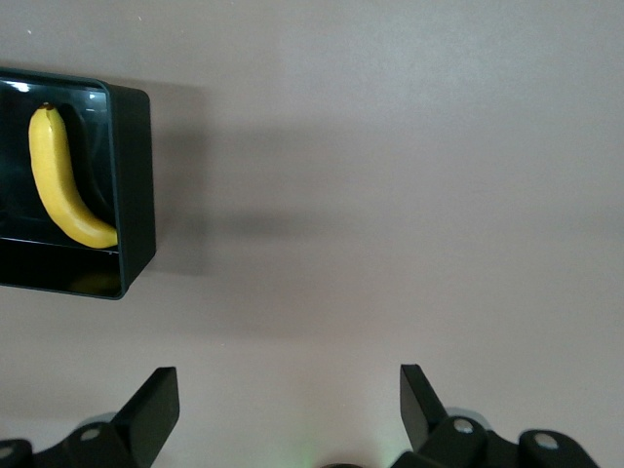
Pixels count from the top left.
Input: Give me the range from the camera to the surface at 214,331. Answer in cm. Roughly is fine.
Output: Maybe 57 cm.
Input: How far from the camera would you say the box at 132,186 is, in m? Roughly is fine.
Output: Its depth is about 0.43 m.
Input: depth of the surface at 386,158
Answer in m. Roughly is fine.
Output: Maybe 0.46 m.
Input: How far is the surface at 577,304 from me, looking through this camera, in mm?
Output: It's about 511 mm away.
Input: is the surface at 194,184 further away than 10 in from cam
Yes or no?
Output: yes
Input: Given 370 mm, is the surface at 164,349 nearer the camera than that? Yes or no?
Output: no
